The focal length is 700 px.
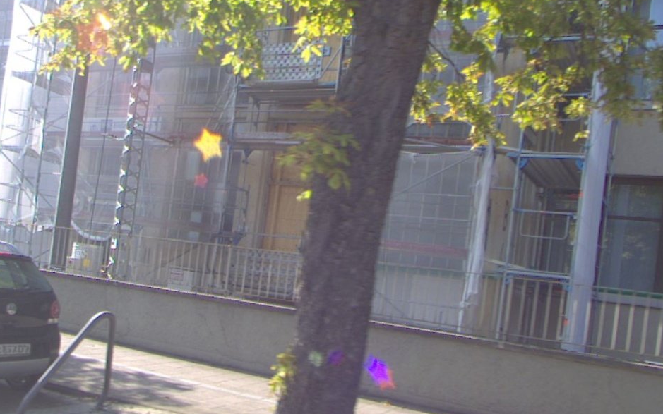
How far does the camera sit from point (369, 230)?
15.5 feet

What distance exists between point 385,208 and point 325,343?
0.98 meters

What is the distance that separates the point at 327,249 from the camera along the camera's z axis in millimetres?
4754

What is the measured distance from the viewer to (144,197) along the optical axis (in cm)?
1665

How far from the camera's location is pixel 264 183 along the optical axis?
16.8m

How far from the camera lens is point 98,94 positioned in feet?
63.9

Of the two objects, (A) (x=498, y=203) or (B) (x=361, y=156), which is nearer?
(B) (x=361, y=156)

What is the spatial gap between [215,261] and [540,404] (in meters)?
9.13

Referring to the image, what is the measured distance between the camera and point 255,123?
1685 cm

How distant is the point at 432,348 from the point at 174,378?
10.5 feet

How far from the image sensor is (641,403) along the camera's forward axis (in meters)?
7.52

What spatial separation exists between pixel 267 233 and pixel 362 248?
40.2 ft

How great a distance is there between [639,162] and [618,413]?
32.9 ft

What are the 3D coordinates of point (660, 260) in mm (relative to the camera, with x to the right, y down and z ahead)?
(7217, 1183, 16128)

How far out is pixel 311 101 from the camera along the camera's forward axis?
15.2 feet

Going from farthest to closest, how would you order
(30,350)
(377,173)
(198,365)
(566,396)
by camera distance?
(198,365), (566,396), (30,350), (377,173)

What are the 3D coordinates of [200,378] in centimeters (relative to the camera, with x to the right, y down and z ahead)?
(-170, 214, 878)

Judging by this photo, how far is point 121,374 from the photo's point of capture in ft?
27.0

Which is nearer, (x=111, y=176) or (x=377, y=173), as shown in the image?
(x=377, y=173)

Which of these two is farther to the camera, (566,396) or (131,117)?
(131,117)

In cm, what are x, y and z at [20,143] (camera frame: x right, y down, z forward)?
(-848, -167, 1850)

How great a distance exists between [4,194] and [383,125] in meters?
16.8

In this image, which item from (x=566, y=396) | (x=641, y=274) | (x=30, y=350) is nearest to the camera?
(x=30, y=350)
